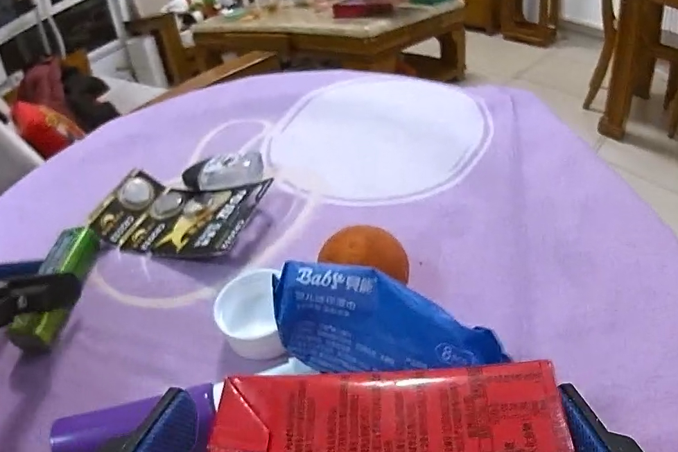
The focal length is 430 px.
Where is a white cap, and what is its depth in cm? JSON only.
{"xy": [246, 317], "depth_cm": 17.0}
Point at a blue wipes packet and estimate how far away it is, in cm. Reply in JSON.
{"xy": [364, 321], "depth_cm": 12.3}
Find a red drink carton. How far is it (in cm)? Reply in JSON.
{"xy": [392, 432], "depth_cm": 9.5}
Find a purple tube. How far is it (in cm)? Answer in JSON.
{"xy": [107, 425], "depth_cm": 12.3}
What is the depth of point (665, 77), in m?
2.069
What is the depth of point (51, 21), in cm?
204.2
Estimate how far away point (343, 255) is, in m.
0.160
